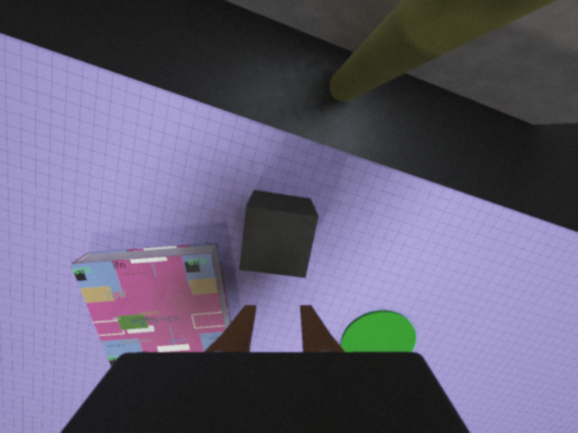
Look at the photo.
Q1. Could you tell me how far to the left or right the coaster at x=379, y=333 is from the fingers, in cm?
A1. right: 10.8 centimetres

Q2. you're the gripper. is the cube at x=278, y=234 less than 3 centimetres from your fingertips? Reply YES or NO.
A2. NO

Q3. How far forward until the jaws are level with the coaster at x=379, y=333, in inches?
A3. 4.5 inches

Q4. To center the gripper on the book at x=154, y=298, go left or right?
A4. left

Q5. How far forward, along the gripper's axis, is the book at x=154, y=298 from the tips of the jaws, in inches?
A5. 3.5 inches

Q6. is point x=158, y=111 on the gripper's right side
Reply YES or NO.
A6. NO

